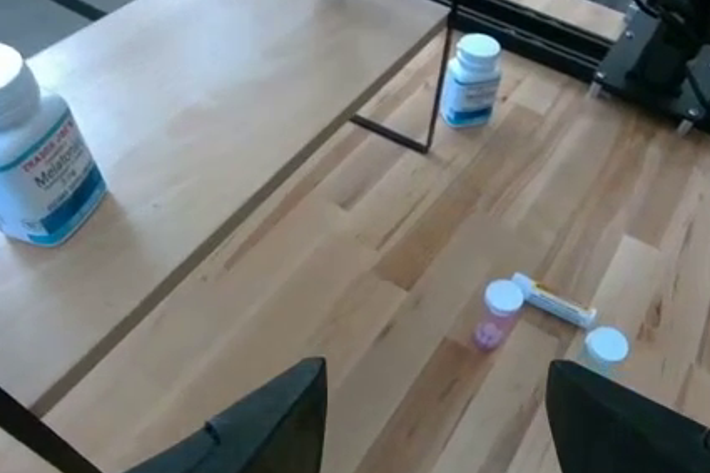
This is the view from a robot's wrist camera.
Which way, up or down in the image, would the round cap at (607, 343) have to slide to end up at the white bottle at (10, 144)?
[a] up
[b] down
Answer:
[a] up
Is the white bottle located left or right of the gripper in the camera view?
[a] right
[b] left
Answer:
[b] left
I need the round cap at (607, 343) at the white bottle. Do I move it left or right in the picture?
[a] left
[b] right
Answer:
[a] left
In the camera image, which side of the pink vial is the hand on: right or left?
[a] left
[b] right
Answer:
[a] left
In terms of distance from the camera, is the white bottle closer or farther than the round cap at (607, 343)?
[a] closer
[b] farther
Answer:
[a] closer
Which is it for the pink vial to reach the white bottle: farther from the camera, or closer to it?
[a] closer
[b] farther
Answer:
[a] closer
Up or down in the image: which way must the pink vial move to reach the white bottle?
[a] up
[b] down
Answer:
[a] up
